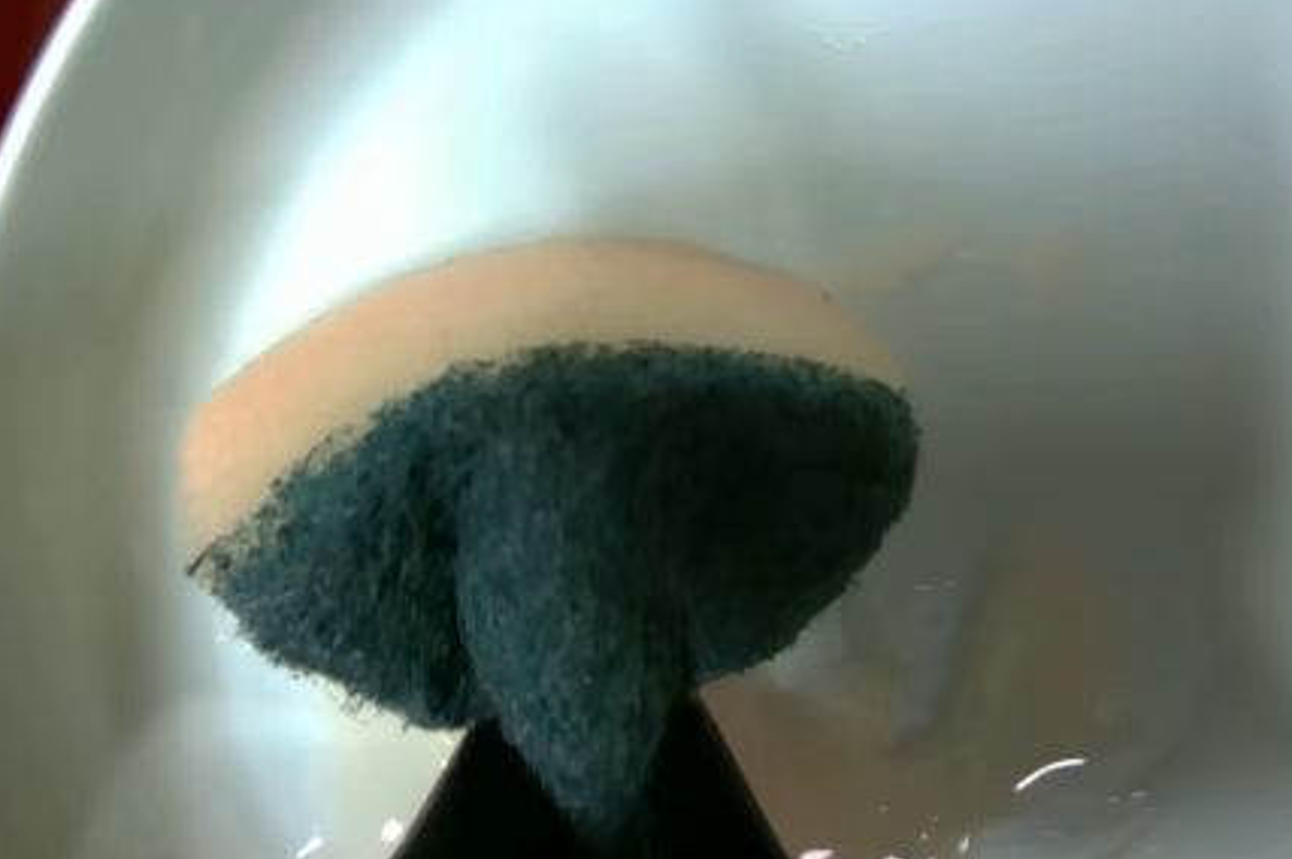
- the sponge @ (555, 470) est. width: 5.0 cm
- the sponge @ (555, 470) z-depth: 7.8 cm
